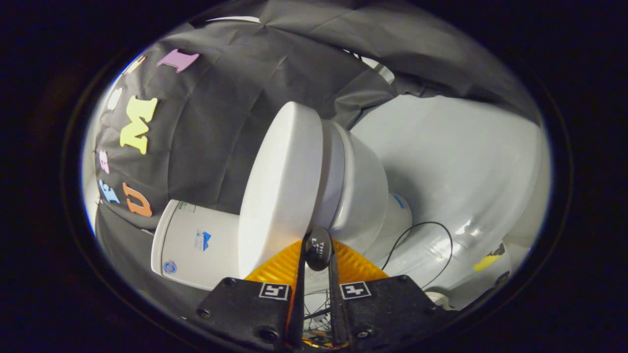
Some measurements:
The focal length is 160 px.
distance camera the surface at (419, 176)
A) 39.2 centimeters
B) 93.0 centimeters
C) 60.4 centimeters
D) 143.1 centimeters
A
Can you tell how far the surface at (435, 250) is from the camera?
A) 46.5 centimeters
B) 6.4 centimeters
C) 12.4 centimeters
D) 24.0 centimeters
D
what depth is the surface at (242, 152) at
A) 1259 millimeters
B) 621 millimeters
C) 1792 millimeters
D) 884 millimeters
D
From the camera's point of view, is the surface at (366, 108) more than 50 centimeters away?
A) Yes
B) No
A
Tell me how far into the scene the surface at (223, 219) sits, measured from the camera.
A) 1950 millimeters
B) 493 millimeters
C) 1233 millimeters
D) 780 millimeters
B
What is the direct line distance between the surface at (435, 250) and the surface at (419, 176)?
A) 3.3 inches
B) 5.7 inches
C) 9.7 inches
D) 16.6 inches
C
